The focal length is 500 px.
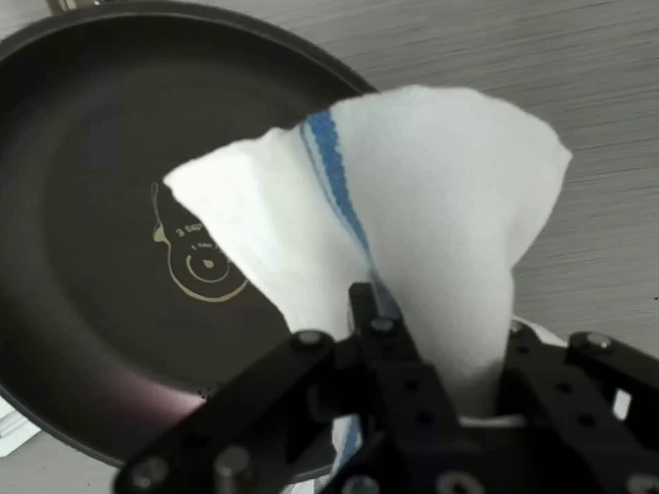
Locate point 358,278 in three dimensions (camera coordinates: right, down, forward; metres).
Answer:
(0.010, 0.011, 0.172)

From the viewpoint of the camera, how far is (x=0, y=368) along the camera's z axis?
329 millimetres

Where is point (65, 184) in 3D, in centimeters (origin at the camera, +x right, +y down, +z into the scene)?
(-16.6, -3.9, 31.5)

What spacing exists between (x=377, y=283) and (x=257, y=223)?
5.7 cm

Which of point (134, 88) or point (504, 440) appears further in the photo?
point (134, 88)

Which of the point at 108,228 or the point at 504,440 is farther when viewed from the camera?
the point at 108,228

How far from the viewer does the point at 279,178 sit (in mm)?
175

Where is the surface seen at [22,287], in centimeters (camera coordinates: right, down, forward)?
(-20.8, 2.7, 33.8)

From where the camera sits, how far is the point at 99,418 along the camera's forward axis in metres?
0.362

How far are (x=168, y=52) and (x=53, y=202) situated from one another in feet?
0.423

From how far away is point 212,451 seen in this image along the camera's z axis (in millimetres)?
85

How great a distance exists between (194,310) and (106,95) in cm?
15.2

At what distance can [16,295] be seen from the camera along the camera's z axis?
1.107 feet

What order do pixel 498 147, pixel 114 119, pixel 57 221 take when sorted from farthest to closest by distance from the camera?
pixel 57 221 > pixel 114 119 > pixel 498 147

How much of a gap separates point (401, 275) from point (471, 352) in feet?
0.093

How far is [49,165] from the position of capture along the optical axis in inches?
12.12

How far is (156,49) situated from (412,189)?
0.188m

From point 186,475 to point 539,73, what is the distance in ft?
0.878

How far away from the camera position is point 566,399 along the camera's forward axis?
0.313ft

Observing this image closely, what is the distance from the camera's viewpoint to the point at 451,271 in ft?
0.442

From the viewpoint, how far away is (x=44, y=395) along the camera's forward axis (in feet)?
1.135

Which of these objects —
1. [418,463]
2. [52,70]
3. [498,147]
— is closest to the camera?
[418,463]

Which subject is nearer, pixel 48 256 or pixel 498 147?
pixel 498 147
